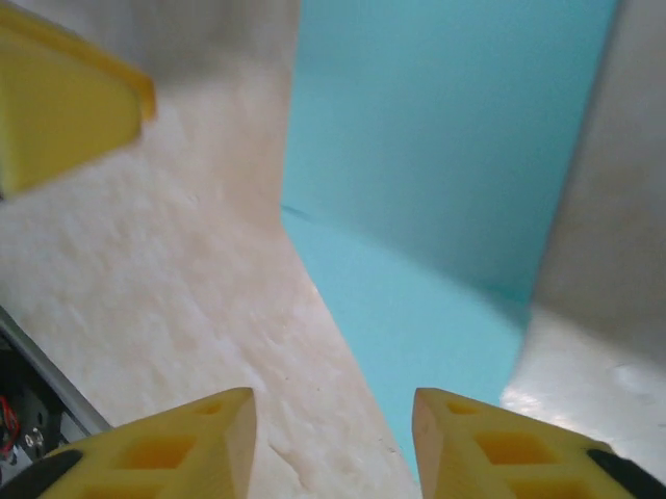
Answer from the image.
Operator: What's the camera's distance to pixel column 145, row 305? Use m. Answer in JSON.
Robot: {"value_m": 0.229}
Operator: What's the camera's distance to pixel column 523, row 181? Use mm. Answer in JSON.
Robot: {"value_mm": 120}
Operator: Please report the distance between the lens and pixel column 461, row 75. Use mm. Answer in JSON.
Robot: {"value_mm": 124}
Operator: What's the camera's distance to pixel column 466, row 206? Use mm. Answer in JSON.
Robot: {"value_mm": 129}
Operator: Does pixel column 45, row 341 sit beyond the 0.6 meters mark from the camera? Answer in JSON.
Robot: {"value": false}
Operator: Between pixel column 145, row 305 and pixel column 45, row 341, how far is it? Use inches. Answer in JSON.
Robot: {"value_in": 5.4}
